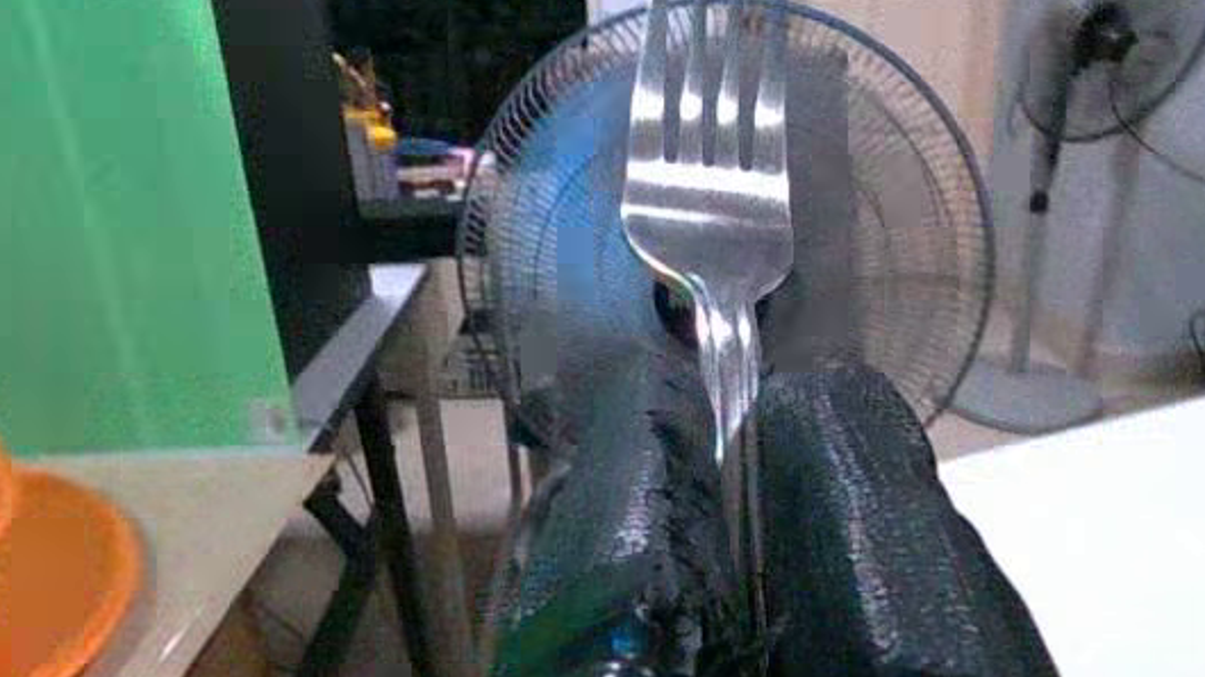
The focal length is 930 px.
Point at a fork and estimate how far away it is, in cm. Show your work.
Position in the image: (708, 223)
Opposite edges: (621, 202), (787, 198)
Size in pixels = sqrt((787 - 621)**2 + (202 - 198)**2) = 166 px
Actual size ~ 2.2 cm
Depth = focal length * actual size / size in pixels = 930 * 2.2 / 166 = 12.3 cm
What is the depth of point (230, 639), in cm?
39.8
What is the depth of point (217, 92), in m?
0.451
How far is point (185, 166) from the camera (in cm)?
46.4
